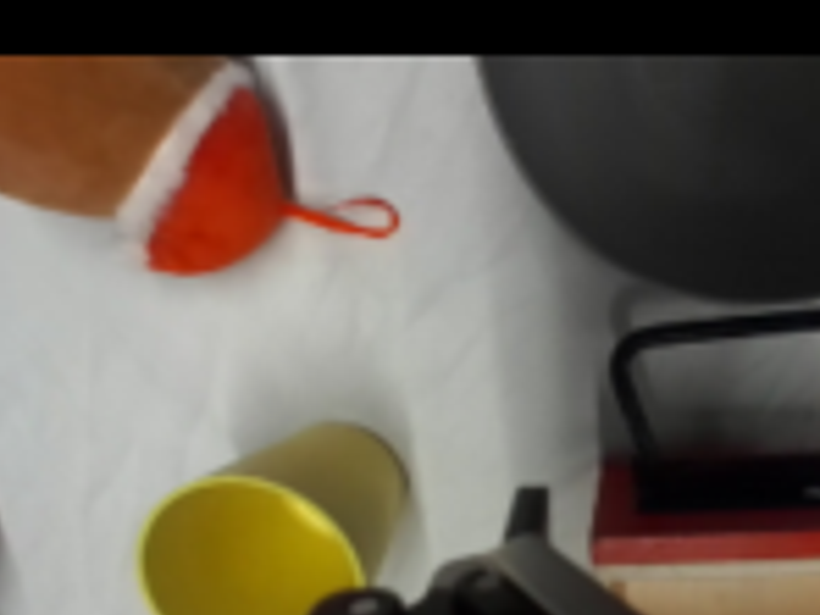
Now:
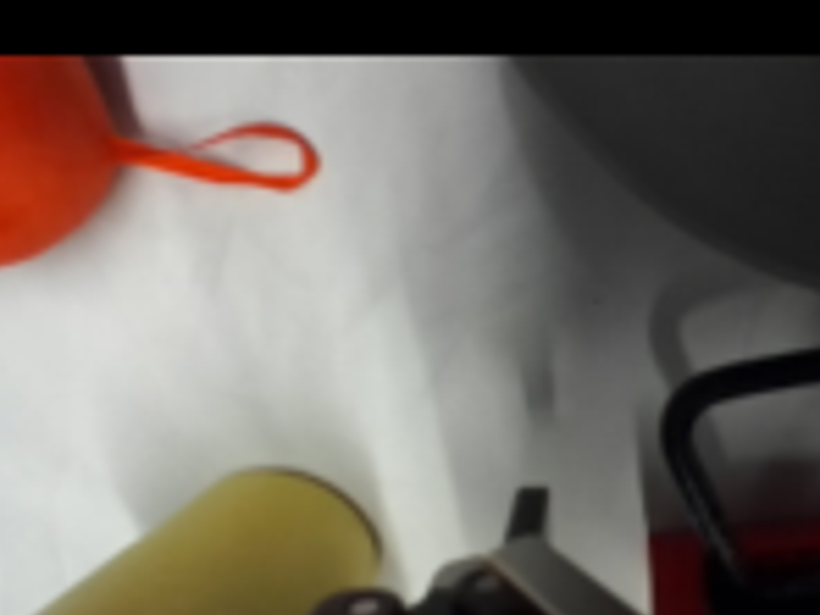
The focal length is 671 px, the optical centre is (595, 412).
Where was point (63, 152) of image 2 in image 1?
[260, 206]
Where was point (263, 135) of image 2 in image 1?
[368, 204]
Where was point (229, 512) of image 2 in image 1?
[317, 437]
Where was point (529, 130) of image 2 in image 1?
[528, 209]
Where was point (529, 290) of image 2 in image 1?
[522, 307]
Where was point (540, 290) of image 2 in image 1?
[529, 307]
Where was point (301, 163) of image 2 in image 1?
[389, 222]
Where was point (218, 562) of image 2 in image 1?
[315, 457]
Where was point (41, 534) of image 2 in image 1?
[170, 465]
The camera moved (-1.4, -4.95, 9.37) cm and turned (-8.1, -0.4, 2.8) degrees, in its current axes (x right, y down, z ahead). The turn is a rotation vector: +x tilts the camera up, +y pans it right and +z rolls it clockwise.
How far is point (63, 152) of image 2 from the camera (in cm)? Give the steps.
Same point in image 1: (260, 206)
Lens distortion: small
Corrected for the turn = (260, 206) rotated by (8.1, 0.4, -2.8) degrees = (235, 116)
Parallax in x = 235 - 63 = 172 px
Pixels from centre = 235 - 595 = -360 px
Depth = (focal length * move right - pixels from centre * move ahead) / parallax = (671 * (-1.4) - (-360) * 9.37) / 172 = (-939.4 - (-3373.2)) / 172 = 2433.8 / 172 = 14.2 cm
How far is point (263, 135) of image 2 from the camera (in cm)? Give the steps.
Same point in image 1: (368, 204)
Lens distortion: small
Corrected for the turn = (368, 204) rotated by (8.1, 0.4, -2.8) degrees = (348, 107)
Parallax in x = 348 - 263 = 85 px
Pixels from centre = 348 - 595 = -247 px
Depth = (focal length * move right - pixels from centre * move ahead) / parallax = (671 * (-1.4) - (-247) * 9.37) / 85 = (-939.4 - (-2314.39)) / 85 = 1374.99 / 85 = 16.2 cm
